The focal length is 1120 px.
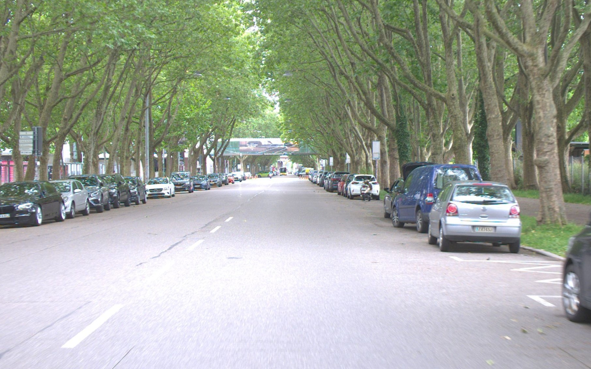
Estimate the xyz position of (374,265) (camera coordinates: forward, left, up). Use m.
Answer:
(19.16, -1.35, -1.38)

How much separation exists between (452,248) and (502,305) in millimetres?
9320

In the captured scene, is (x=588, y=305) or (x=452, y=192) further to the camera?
(x=452, y=192)

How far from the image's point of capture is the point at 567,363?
9185mm

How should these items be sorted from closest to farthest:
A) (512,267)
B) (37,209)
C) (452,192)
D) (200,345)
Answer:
(200,345), (512,267), (452,192), (37,209)

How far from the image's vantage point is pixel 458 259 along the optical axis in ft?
69.1

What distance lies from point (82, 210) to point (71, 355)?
32.1 metres

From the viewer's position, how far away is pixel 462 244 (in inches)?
894

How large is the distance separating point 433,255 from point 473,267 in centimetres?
260

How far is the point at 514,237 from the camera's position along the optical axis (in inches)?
877

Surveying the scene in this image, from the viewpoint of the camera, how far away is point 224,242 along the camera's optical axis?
24.9 m

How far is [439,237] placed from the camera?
83.0 feet

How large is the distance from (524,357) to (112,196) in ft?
124

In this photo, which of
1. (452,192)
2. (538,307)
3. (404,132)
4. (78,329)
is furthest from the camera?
(404,132)

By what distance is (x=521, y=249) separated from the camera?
2278 cm

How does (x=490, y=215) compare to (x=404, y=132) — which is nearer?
(x=490, y=215)

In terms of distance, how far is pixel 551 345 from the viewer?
33.8 ft

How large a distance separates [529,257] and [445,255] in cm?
162

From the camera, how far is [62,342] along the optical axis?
10.0m

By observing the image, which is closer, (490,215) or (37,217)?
(490,215)

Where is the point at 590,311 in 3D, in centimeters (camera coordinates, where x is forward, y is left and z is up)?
(1152, -303, -130)

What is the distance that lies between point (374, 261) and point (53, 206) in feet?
59.6

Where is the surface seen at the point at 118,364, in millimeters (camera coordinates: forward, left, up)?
(8851, 1404, -1418)
